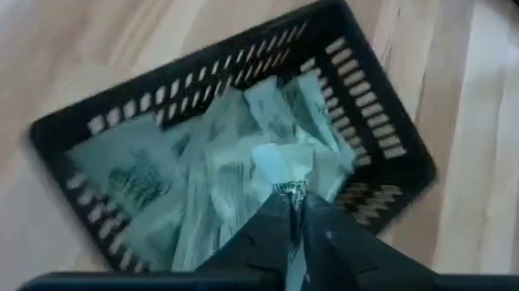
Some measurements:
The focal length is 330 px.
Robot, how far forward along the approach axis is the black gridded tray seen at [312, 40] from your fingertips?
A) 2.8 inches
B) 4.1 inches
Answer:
B
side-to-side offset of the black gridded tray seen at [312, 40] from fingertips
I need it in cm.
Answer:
1.5 centimetres to the right
